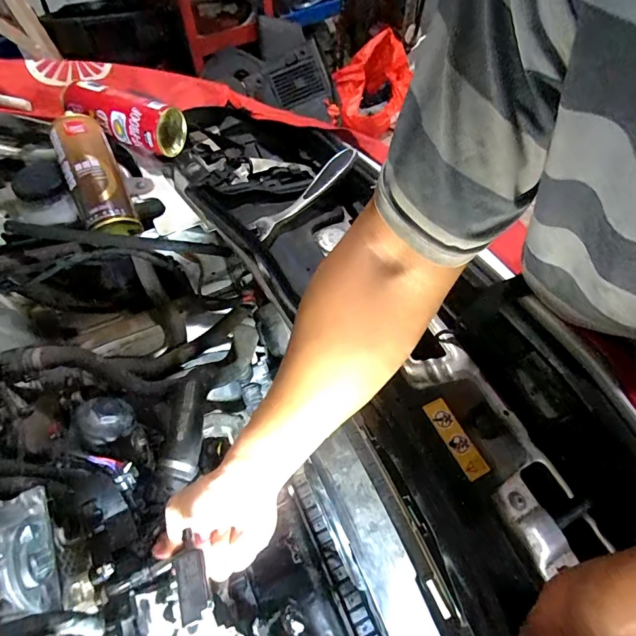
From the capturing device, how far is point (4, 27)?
4.715ft

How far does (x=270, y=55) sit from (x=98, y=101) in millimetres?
1462

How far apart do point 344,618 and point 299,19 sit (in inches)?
89.80

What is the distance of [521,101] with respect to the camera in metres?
0.192

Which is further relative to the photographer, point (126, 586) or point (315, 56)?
point (315, 56)

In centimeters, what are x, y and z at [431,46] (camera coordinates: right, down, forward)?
(6.3, -15.2, 22.7)

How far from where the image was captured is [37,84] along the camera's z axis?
0.662m

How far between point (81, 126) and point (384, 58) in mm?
1940

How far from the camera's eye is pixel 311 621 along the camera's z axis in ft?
2.383

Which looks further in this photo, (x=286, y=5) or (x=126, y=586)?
(x=286, y=5)

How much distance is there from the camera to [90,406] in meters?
0.433

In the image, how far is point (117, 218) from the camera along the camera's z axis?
49.1 cm

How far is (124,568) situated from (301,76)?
6.287ft

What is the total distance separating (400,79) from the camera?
6.626 ft

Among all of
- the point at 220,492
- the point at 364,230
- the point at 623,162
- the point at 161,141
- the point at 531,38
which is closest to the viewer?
the point at 531,38

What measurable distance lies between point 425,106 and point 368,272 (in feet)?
0.351

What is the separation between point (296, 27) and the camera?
1.955 metres

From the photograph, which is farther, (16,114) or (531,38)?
(16,114)

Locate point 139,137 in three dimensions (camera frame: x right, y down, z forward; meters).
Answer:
(-0.241, -0.245, 0.550)

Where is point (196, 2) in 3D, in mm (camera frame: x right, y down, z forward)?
(-489, -1267, 1630)

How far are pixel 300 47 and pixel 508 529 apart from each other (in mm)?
2016

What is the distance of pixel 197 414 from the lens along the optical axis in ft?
1.724

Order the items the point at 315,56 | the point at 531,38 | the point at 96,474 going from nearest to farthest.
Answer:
the point at 531,38
the point at 96,474
the point at 315,56
